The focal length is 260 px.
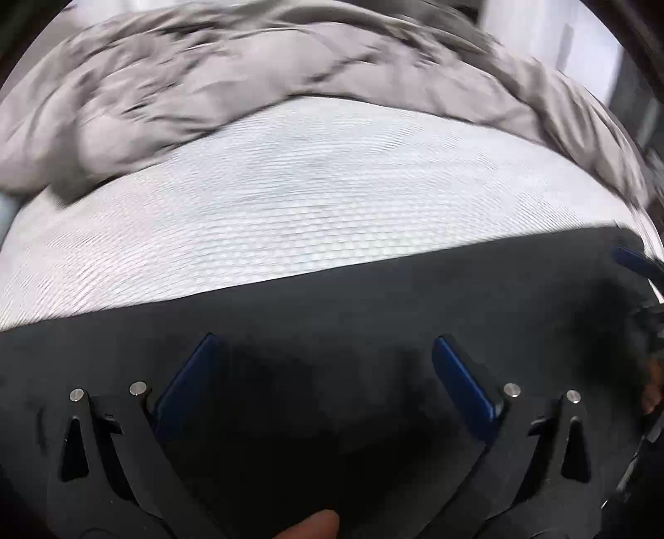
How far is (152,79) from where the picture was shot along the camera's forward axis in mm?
345

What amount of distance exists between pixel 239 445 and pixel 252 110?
0.496m

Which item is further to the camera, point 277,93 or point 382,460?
point 277,93

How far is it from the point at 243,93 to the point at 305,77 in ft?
0.436

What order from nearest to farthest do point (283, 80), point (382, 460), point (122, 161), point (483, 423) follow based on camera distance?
point (483, 423) → point (382, 460) → point (122, 161) → point (283, 80)

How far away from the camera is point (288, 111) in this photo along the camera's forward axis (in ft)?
1.358

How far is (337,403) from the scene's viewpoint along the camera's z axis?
119 mm

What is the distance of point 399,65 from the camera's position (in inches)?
17.12

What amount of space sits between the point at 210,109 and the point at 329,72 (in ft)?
0.850

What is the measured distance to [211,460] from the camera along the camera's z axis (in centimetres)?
9.3

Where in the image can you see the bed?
(290,197)

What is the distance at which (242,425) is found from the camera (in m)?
0.109

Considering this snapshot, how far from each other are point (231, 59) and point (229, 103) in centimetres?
12.5

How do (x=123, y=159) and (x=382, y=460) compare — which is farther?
(x=123, y=159)

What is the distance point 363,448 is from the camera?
10.3cm

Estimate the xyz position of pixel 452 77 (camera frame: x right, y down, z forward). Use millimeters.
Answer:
(303, -436, 427)

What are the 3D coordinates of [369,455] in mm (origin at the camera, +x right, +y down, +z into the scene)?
(23, 97, 100)

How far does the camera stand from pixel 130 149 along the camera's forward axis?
1.028ft
